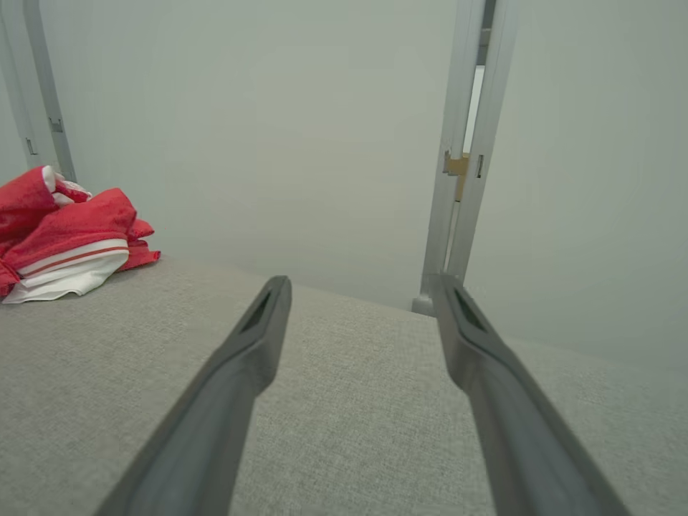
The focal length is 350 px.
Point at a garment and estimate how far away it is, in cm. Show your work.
Location: (44, 237)
Opposite edges: (1, 187), (52, 298)
Apparent span = √((52 − 1)² + (298 − 187)²) = 122 px
Real span ≈ 12.0 cm
Distance from the camera = focal length × real span ÷ apparent span = 350 × 12.0 ÷ 122 = 34.4 cm
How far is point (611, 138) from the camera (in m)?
0.471
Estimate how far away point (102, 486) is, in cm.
17.9
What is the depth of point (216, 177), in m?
0.762
